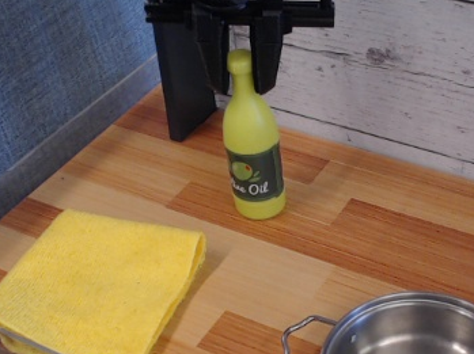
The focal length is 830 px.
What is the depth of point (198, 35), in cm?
44.3
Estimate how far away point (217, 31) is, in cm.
44.1
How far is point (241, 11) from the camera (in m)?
0.442
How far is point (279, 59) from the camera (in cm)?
45.5
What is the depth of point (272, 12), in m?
0.434
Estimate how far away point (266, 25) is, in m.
0.438
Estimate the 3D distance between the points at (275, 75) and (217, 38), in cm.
3.8
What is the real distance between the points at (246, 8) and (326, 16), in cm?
4.3
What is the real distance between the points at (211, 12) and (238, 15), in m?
0.017
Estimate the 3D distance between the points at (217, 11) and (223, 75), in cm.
3.7
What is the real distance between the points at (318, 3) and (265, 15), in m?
0.032
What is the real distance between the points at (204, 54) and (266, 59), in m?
0.034
